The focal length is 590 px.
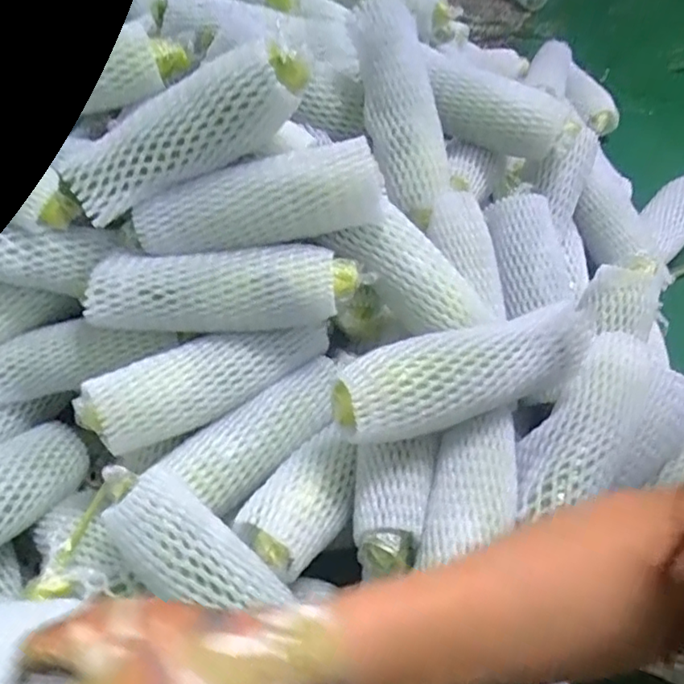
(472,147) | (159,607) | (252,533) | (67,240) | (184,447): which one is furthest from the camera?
(472,147)

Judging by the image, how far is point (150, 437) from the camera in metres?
0.47

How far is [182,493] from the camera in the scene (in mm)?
416

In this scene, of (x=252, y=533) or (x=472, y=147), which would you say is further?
(x=472, y=147)

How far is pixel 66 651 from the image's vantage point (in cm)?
24.4

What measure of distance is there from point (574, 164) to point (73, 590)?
0.61m

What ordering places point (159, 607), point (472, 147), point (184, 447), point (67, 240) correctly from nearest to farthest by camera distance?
point (159, 607) → point (184, 447) → point (67, 240) → point (472, 147)

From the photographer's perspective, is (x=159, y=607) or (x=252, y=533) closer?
(x=159, y=607)

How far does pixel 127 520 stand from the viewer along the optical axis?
39.3 cm

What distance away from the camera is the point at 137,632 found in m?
0.23

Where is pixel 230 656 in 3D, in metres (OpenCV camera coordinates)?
(-0.042, 0.119, 0.223)

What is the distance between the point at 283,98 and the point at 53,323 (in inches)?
11.75

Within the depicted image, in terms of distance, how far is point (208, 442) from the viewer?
0.48 meters

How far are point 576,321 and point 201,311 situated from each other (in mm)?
305

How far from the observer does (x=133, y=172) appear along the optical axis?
0.48m

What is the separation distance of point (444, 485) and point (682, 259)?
1.985 feet

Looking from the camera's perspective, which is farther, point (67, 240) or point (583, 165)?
point (583, 165)

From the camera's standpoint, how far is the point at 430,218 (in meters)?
0.56

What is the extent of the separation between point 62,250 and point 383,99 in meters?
0.33

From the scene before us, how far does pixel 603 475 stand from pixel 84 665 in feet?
1.23

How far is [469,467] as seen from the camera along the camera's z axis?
45.8 cm

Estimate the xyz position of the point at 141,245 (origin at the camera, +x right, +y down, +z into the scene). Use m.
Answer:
(-0.173, -0.083, 0.511)

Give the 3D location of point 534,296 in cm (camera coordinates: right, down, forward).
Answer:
(18.3, -4.3, 56.1)
